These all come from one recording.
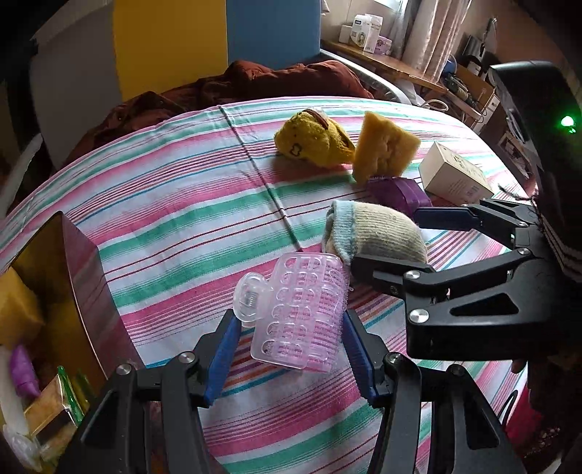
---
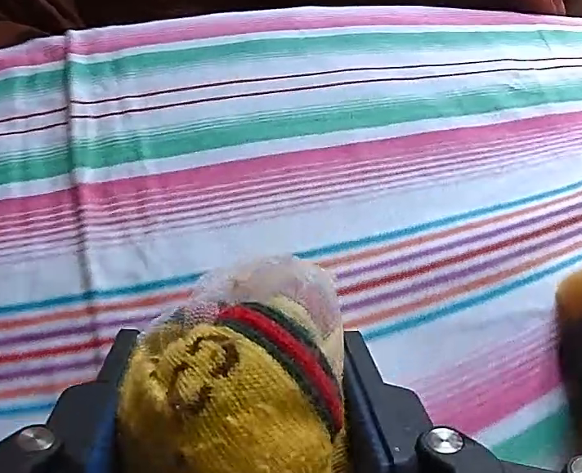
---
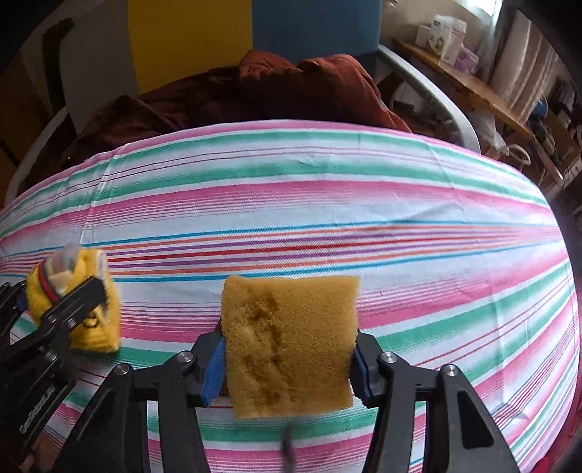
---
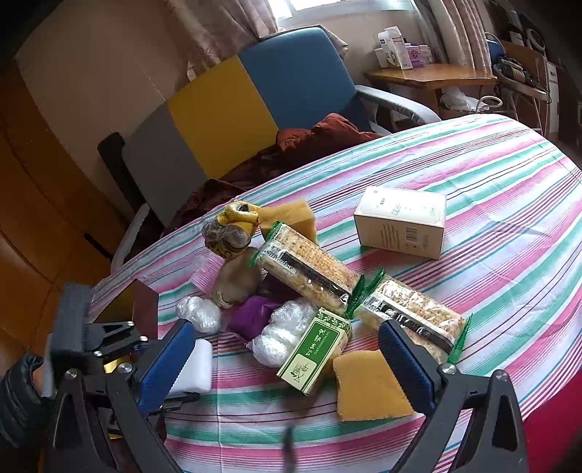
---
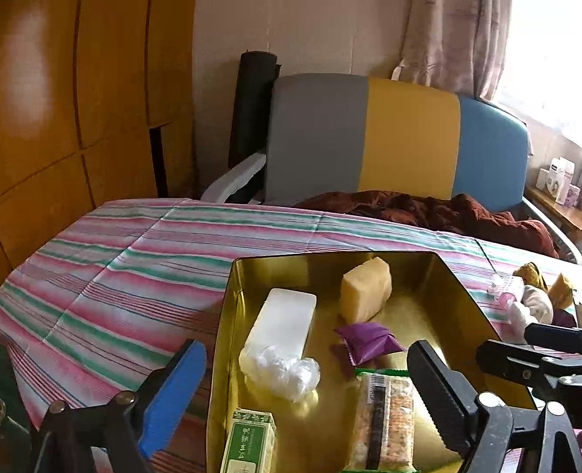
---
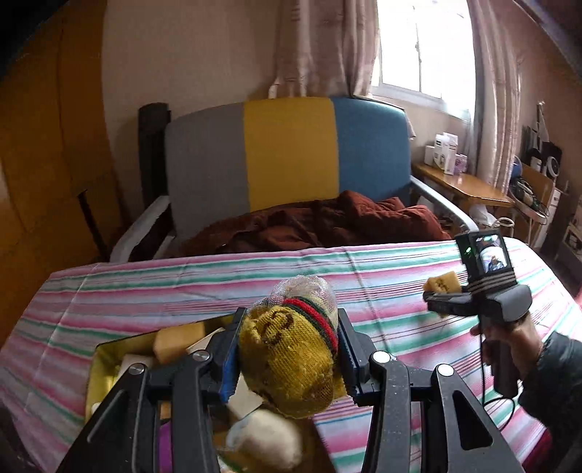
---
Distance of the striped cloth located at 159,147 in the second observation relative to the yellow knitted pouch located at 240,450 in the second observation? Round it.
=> 12cm
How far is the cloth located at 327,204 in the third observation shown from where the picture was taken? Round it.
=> 17cm
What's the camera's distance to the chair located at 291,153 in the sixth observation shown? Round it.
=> 84cm
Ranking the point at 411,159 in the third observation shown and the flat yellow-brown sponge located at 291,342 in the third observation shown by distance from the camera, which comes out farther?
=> the point at 411,159 in the third observation shown
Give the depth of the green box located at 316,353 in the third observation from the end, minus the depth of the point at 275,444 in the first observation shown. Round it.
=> 7cm
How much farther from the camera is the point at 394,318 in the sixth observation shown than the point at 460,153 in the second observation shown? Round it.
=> 12cm
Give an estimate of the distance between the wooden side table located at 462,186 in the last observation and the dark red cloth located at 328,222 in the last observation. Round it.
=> 81cm
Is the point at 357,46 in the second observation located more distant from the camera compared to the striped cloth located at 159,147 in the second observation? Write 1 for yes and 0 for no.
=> 1
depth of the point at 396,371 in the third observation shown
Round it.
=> 7cm
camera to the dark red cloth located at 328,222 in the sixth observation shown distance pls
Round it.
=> 77cm
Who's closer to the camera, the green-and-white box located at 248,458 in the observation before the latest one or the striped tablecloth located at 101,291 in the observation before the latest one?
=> the green-and-white box
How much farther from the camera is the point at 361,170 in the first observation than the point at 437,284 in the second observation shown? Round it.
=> 4cm
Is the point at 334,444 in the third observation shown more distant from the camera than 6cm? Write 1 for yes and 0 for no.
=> 1
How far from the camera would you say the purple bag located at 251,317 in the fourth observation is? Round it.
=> 22cm
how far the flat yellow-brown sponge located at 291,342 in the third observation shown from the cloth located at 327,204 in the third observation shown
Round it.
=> 11cm
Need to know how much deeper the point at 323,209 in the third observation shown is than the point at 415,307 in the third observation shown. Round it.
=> 3cm
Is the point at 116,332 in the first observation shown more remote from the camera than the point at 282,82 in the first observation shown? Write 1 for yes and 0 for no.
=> 0
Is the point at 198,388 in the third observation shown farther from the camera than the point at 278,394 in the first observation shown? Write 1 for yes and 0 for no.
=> 0
